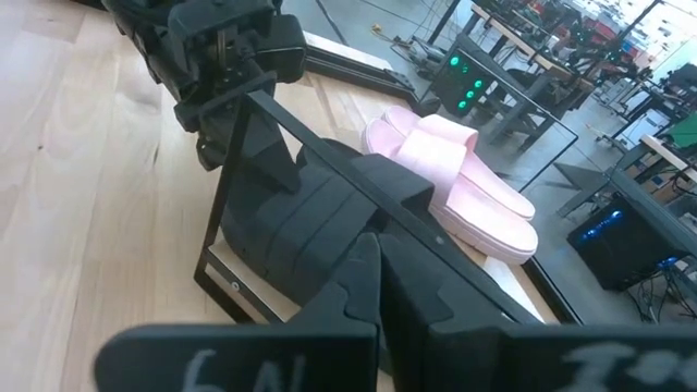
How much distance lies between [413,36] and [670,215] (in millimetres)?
3215

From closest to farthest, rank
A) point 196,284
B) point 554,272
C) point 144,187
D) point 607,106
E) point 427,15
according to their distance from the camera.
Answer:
1. point 196,284
2. point 144,187
3. point 554,272
4. point 607,106
5. point 427,15

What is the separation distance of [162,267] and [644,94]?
4358 mm

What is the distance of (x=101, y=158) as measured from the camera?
0.322 metres

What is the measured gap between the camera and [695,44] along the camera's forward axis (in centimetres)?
303.5

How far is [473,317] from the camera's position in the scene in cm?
6.7

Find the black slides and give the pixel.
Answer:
(316, 207)

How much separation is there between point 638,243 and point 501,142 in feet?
4.818

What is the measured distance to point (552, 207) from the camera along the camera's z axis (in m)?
3.019

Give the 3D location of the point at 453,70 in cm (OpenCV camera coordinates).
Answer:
(108.2, -125.5, 357.4)

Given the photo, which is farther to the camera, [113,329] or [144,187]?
[144,187]

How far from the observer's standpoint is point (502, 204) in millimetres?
466

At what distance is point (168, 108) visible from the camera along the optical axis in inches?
16.05

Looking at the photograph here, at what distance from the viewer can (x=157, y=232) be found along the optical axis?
0.297 meters

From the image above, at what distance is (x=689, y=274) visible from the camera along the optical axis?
7.883ft

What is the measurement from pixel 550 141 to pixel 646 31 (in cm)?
121.6

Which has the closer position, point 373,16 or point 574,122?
point 574,122

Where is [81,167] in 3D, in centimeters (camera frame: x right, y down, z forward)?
(-23.3, -2.3, 30.6)
